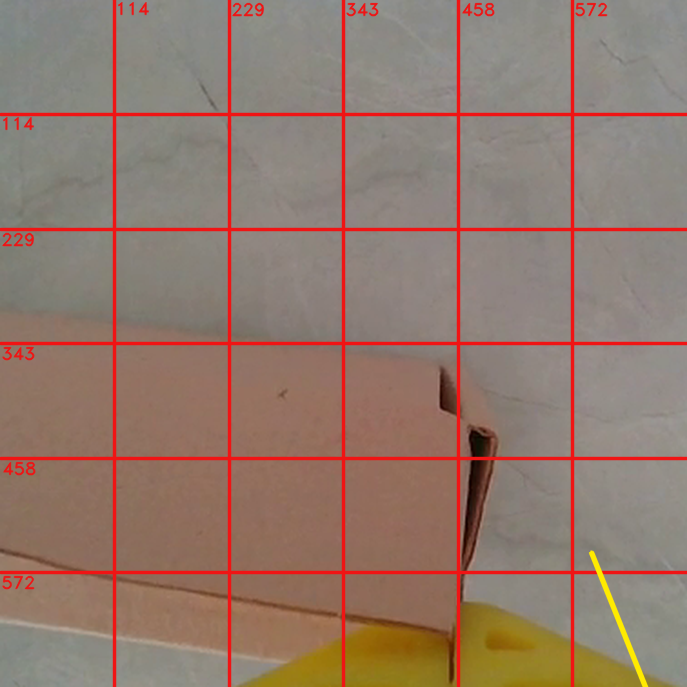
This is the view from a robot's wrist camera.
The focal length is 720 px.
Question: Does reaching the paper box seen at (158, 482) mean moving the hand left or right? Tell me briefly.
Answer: I'm going with left.

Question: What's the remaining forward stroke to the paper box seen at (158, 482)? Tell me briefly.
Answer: 0.013 meters from the fingertips.

